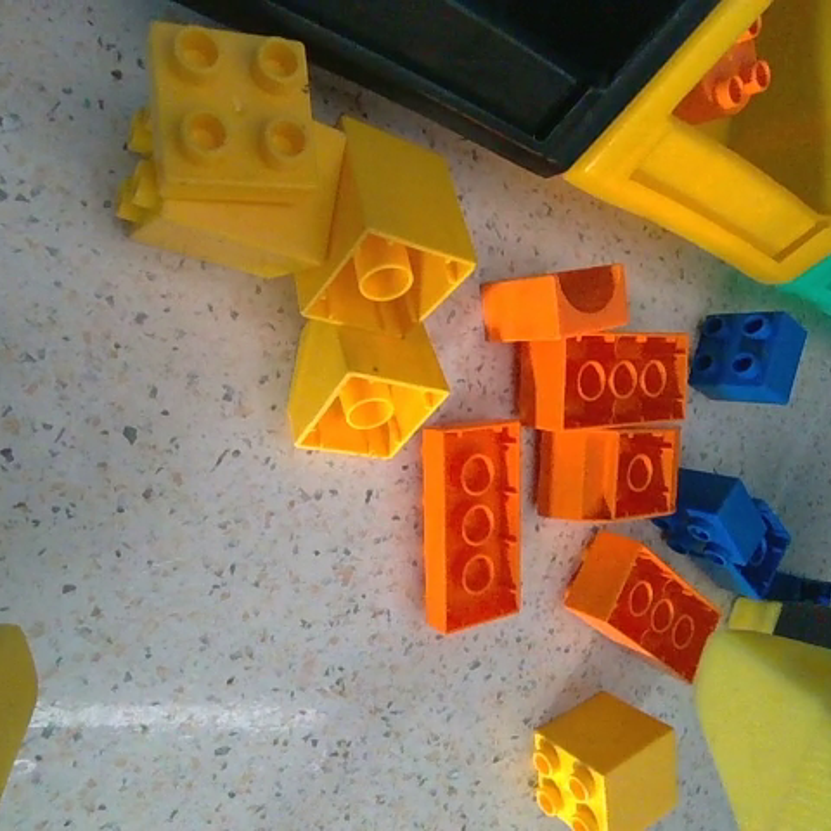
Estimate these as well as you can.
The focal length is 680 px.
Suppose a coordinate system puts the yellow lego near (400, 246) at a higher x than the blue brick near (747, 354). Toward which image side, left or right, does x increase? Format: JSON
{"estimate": "left"}
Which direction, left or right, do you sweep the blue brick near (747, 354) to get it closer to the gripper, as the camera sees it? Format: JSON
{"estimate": "left"}
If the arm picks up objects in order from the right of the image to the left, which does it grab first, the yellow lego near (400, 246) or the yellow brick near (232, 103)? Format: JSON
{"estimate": "the yellow lego"}
